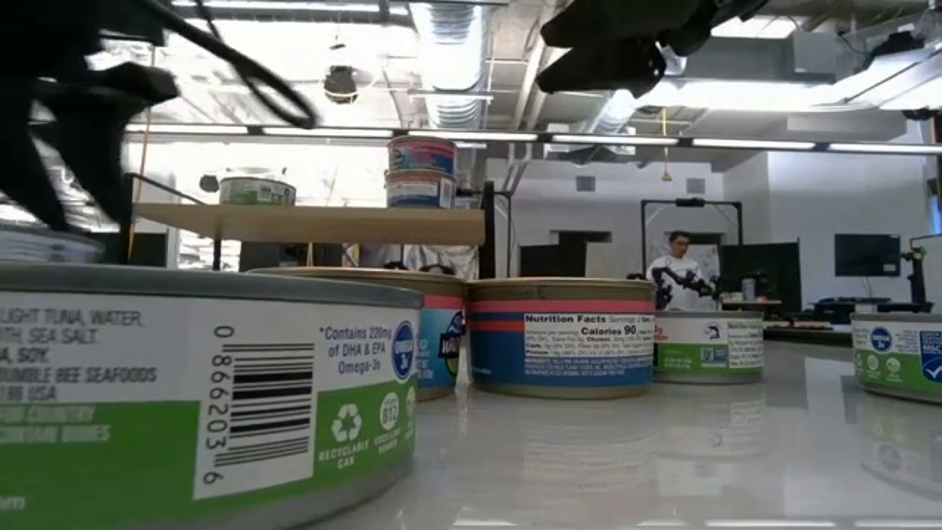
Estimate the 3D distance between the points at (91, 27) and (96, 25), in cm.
0.2
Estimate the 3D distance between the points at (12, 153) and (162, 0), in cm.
11.0
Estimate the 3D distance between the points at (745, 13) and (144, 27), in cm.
35.4
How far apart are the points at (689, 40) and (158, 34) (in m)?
0.314
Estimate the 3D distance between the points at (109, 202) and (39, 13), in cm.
10.5
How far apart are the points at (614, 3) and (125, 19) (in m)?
0.248
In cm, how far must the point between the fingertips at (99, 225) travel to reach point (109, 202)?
2.0
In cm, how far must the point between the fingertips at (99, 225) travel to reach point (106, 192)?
2.5
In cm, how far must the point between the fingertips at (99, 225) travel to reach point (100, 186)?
2.9
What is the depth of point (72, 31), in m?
0.258
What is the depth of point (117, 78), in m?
0.316
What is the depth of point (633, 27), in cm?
25.9
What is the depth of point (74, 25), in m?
0.240
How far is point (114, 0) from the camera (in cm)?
22.9
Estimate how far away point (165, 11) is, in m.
0.265
